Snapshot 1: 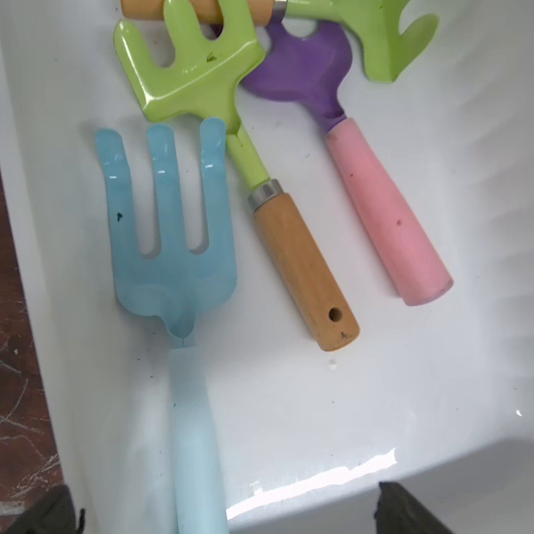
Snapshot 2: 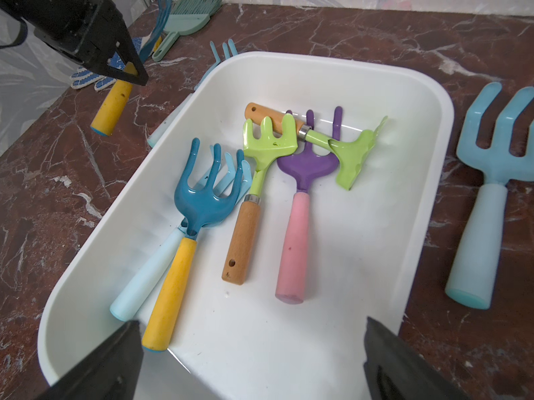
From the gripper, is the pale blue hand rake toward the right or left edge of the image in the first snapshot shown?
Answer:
Left.
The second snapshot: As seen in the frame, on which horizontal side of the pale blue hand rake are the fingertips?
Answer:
Left.
